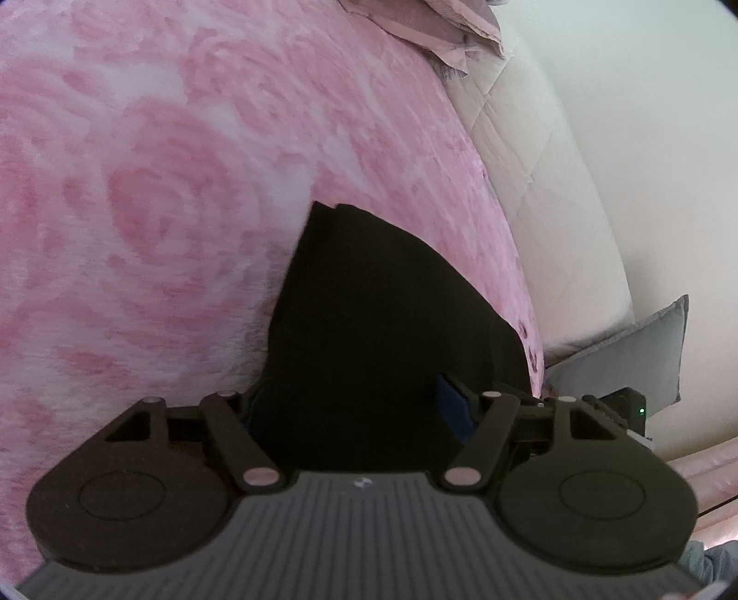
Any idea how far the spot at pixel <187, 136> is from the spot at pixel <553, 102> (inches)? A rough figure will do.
About 32 inches
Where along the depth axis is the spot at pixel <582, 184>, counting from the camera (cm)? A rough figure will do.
About 64 centimetres
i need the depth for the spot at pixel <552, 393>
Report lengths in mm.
About 666 millimetres
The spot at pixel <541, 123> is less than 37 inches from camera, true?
Yep
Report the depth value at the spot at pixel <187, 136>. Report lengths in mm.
About 147 millimetres
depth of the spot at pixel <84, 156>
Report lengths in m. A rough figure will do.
About 0.10 metres
